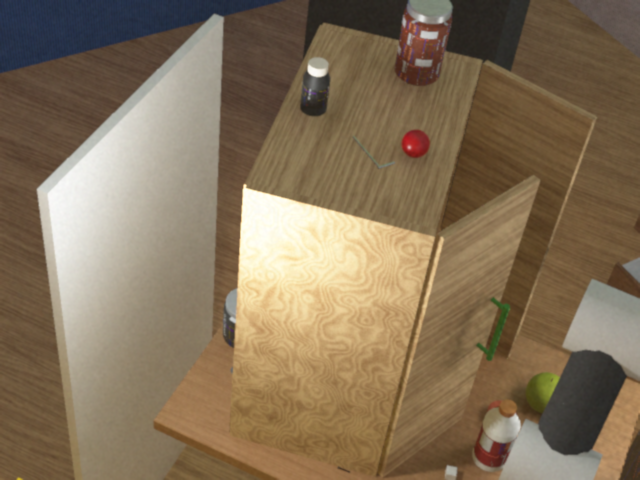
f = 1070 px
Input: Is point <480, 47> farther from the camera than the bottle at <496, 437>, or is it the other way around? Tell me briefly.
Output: I'd go with point <480, 47>.
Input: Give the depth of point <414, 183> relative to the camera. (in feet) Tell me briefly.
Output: About 5.1 ft.
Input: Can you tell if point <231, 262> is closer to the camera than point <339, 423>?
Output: No
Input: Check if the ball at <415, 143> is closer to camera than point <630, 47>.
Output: Yes
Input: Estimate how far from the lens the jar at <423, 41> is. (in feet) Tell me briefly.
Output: Estimated at 5.4 ft.
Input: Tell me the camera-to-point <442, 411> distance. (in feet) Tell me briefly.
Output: I'd say 6.4 ft.
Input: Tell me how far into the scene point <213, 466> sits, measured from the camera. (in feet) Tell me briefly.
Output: 9.3 ft or so.
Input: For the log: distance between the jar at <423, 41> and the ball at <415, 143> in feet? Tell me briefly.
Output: Around 0.6 ft.
